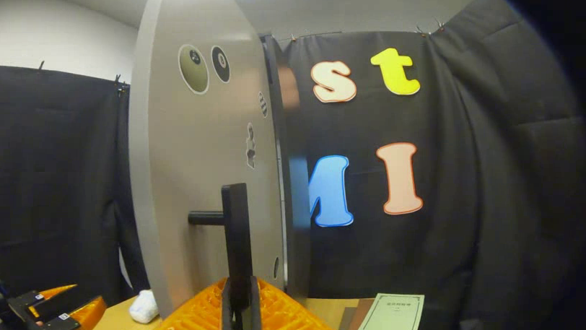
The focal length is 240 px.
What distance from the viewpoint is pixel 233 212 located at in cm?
11.2

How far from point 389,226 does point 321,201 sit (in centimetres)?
28.6

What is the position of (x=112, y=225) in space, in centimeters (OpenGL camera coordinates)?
(-94.4, -35.9, -90.5)

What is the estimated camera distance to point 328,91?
94.3 cm

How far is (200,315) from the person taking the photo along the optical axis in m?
0.078

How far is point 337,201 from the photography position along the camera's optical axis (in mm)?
848

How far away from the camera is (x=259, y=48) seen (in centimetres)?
41.7

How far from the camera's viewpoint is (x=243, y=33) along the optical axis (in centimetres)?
30.8

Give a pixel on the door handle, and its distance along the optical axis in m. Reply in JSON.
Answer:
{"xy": [236, 242], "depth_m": 0.112}

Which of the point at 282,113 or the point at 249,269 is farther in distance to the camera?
the point at 282,113

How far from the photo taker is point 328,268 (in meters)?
0.799

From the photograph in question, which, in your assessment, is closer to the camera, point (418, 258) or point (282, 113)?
point (282, 113)

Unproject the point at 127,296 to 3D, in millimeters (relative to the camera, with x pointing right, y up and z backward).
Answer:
(-931, -882, -873)

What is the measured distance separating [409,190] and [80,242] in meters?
1.689

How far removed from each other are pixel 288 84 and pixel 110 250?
4.208 feet

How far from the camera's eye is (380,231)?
2.569 feet

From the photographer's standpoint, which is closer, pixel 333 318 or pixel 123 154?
pixel 333 318

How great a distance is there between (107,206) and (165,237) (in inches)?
49.13
